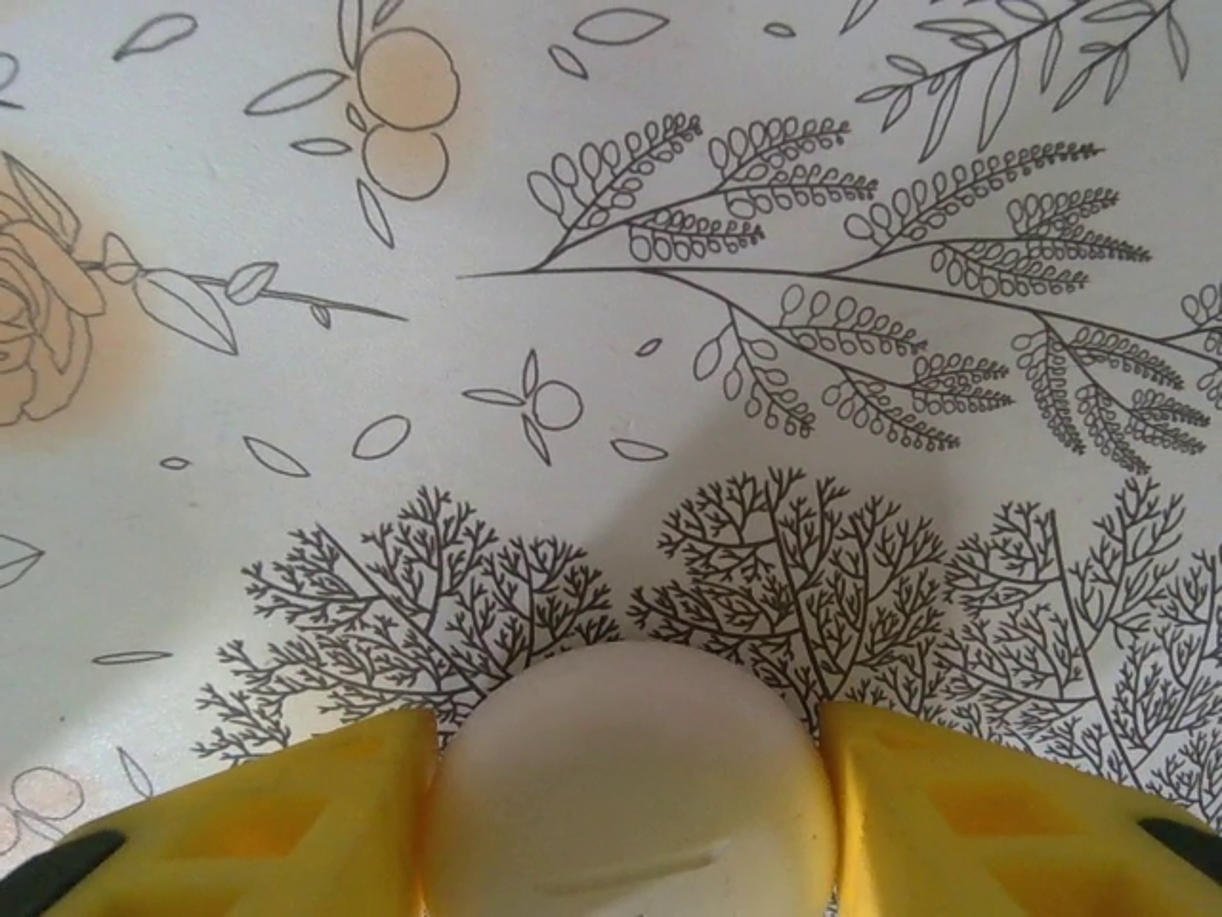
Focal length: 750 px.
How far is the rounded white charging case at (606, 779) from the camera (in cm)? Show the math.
True span ~ 4.3 cm
Edges: (442, 779), (825, 779)
Span in the image = 825 - 442 = 383 px
Distance from the camera = focal length * true span / span in the image = 750 * 4.3 / 383 = 8.4 cm
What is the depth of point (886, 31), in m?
0.077
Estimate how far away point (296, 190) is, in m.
0.077
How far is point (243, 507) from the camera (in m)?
0.086
